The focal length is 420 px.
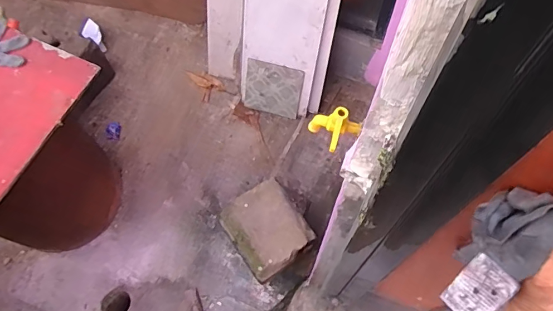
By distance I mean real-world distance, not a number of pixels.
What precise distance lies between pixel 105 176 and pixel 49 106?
0.309m

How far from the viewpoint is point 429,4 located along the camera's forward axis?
24.0 centimetres

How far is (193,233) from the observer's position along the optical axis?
1.284 m

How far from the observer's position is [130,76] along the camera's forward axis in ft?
4.887

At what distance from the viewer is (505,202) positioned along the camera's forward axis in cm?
27.4

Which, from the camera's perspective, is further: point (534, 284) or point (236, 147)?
point (236, 147)

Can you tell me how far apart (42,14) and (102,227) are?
83.2 centimetres

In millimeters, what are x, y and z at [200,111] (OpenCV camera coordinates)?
(-253, -148, 1446)

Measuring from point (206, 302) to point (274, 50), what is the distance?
771 mm

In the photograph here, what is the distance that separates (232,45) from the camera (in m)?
1.395

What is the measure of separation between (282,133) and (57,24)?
2.836ft

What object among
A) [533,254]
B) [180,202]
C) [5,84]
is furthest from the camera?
[180,202]

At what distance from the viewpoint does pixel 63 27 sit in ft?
5.010

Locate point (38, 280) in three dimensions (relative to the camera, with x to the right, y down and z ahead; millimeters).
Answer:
(-658, 346, 1202)

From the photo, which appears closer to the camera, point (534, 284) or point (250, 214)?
point (534, 284)

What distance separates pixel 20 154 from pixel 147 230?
1.775ft

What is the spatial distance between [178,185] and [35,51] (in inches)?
22.33

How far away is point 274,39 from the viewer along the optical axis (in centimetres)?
129.1

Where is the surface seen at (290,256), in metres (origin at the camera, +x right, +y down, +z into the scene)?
(0.040, 0.271, 1.133)

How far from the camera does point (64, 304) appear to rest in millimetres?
1181

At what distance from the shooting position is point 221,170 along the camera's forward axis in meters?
1.350

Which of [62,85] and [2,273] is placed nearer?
[62,85]

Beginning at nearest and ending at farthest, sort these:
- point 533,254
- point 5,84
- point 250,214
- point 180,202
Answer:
1. point 533,254
2. point 5,84
3. point 250,214
4. point 180,202
